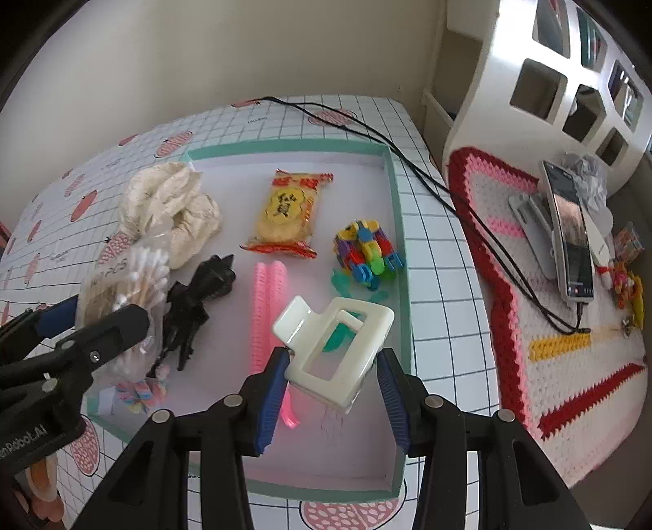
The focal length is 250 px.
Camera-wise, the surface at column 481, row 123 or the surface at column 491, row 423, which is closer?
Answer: The surface at column 491, row 423, by the look of it.
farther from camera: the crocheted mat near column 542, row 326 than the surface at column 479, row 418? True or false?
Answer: true
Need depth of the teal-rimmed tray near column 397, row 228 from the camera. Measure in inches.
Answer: It's roughly 7.1 inches from the lens.
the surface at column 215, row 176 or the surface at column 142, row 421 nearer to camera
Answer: The surface at column 142, row 421.
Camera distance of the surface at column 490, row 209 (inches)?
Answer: 9.4 inches, roughly.
